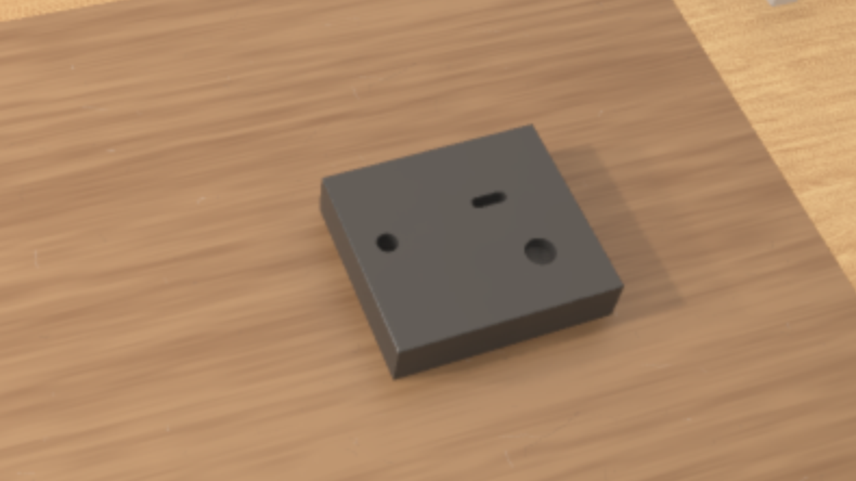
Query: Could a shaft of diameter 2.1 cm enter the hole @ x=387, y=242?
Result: No.
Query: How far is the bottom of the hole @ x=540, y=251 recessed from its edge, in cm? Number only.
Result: 1.0
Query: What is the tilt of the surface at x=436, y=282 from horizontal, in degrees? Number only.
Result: 0
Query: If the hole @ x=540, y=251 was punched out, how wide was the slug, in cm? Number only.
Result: 1.9
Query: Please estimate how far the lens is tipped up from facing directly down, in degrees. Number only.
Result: 35
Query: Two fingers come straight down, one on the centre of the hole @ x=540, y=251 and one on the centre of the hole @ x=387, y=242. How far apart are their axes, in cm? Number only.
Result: 9.1
